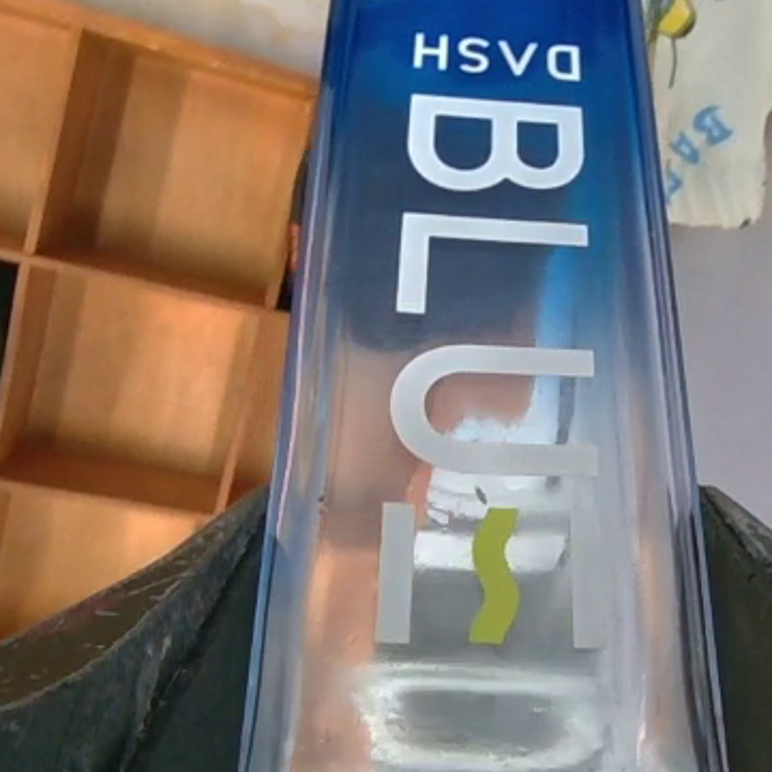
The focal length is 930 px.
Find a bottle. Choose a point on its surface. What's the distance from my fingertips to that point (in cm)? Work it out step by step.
Where the fingertips would meet: at (492, 508), depth ≈ 14.9 cm
Bottle: at (481, 706), depth ≈ 11.0 cm
Forward = object depth - fingertip depth = 11.0 - 14.9 = -3.9 cm
Right of the fingertips ≈ 0.0 cm
Down from the fingertips ≈ 1.8 cm
Distance = sqrt(forward^2 + right^2 + down^2) = sqrt((-3.9)^2 + 0.0^2 + 1.8^2) = 4.3 cm
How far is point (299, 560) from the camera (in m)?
0.116
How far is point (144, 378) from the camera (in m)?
0.381
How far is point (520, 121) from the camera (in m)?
0.154
